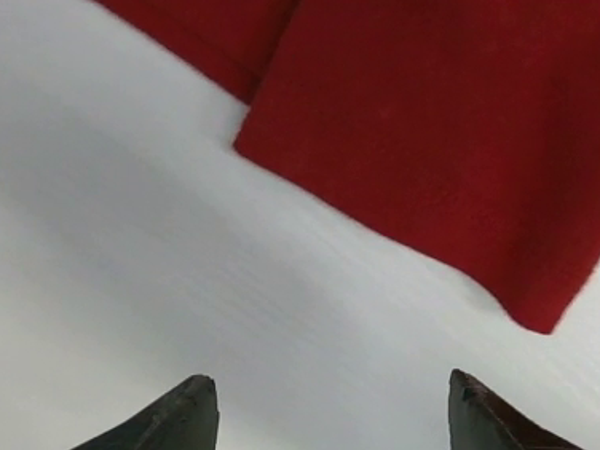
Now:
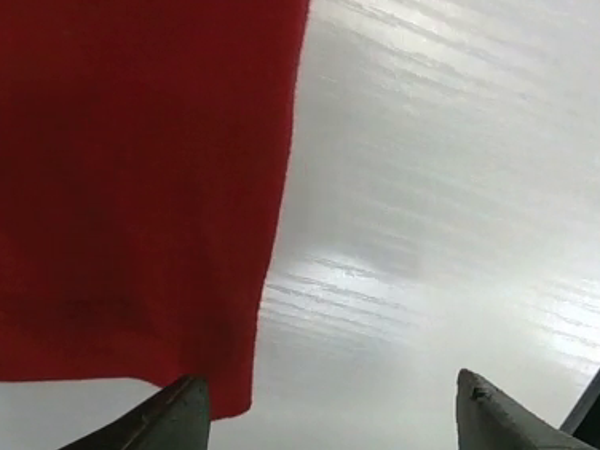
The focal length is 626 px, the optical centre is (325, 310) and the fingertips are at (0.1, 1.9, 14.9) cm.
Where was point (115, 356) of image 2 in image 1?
[473, 255]
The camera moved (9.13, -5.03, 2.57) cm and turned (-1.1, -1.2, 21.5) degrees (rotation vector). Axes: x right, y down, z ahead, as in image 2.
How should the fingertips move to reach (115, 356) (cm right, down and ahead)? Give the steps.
In image 1: (473, 255)
Lens distortion: small
Without the rotation = (473, 255) rotated by (1.1, 1.2, -21.5) degrees = (454, 190)
Shift in x = 454 - 115 = 339 px
Pixels from centre = 454 - 325 = 129 px
Depth = (focal length * move right - pixels from centre * move ahead) / shift = (626 * 9.13 - 129 * 2.57) / 339 = (5715.38 - 331.53) / 339 = 5383.85 / 339 = 15.9 cm
Right of the camera = (x - centre x) * depth / focal length = (115 - 325) * 15.9 / 626 = -5.3 cm
Down from the camera = (y - centre y) * depth / focal length = (356 - 310) * 15.9 / 626 = 1.2 cm
From the fingertips = (right, down, depth) - fingertips = (-5.3, 1.2, 15.9) - (0.1, 1.9, 14.9) = (-5.4, -0.7, 1.0) cm
Would closing now pinch that exact spot? no
